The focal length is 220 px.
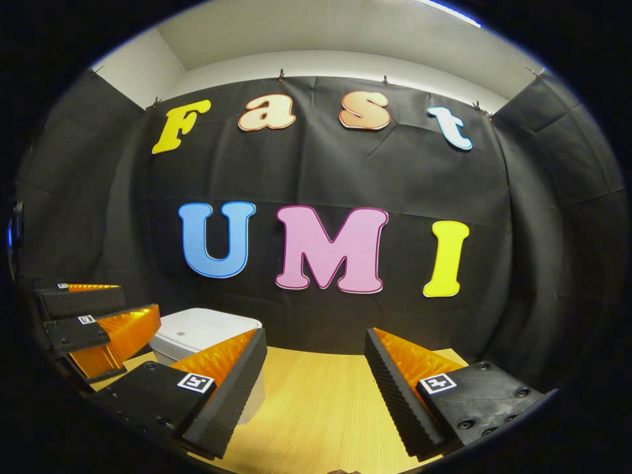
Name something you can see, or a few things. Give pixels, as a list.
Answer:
- bin (203, 332)
- wooden table (315, 408)

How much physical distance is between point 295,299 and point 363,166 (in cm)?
57.0

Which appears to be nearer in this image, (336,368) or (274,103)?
(336,368)

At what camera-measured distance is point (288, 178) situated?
68.7cm

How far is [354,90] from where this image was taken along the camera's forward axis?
692 millimetres

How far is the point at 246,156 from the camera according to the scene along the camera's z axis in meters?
0.70

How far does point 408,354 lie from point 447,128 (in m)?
0.99

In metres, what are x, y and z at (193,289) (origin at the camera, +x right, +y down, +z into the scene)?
(-0.489, 0.235, 0.713)

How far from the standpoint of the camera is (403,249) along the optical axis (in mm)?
652

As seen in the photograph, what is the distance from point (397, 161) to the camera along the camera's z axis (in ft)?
2.18

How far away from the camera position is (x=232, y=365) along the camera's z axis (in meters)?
0.08

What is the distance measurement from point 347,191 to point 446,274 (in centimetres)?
49.1

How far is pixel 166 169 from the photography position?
2.231ft

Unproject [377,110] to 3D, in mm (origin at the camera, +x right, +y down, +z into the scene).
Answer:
(254, -587, 685)

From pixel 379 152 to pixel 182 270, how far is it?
89.9cm

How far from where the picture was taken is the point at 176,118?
26.26 inches
